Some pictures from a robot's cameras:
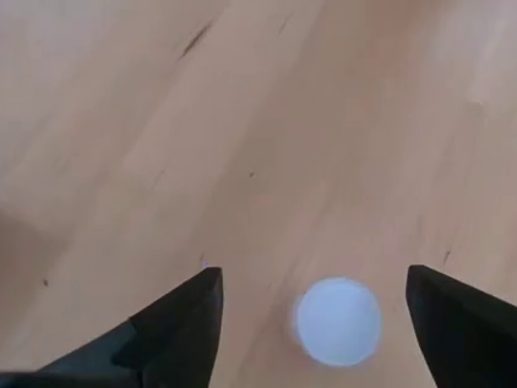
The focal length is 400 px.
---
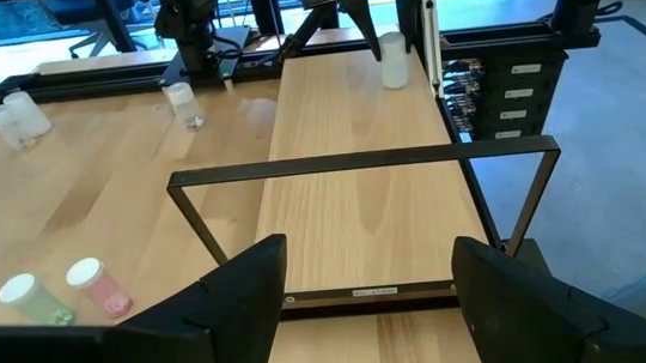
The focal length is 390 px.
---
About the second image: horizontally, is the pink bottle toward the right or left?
left
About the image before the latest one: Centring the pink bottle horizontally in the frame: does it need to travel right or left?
left
